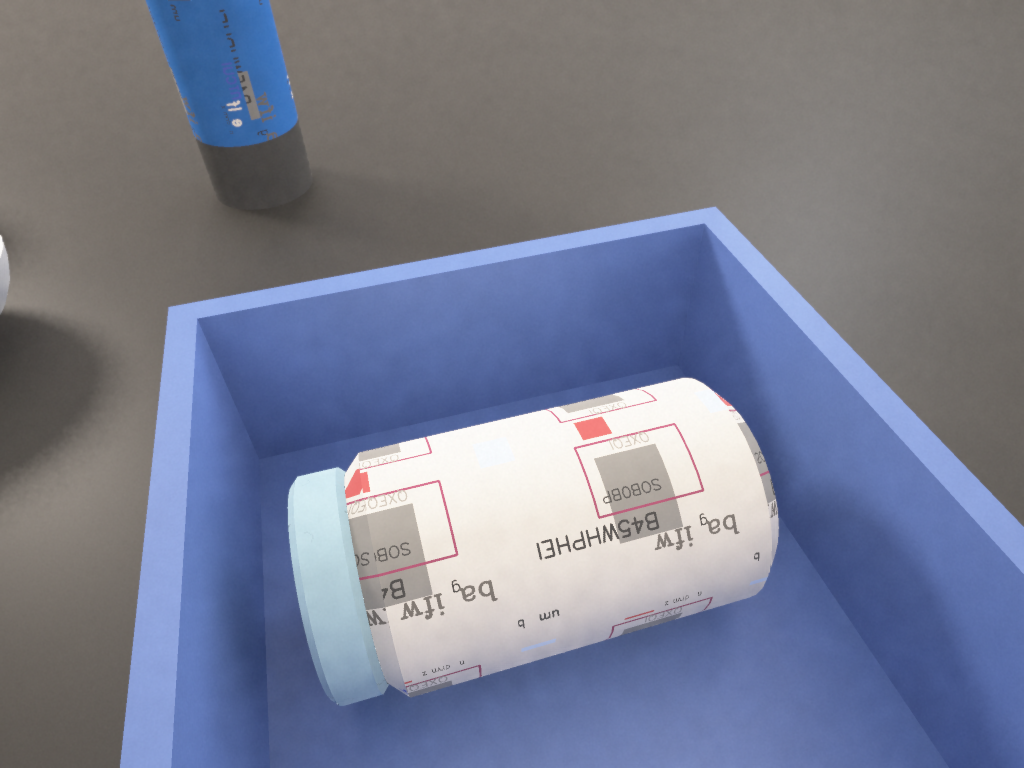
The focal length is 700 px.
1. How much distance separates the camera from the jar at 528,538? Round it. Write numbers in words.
eighteen centimetres
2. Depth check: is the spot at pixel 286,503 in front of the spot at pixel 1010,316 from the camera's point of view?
yes
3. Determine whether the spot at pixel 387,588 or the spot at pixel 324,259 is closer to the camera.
the spot at pixel 387,588
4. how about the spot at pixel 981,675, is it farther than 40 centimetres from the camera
no
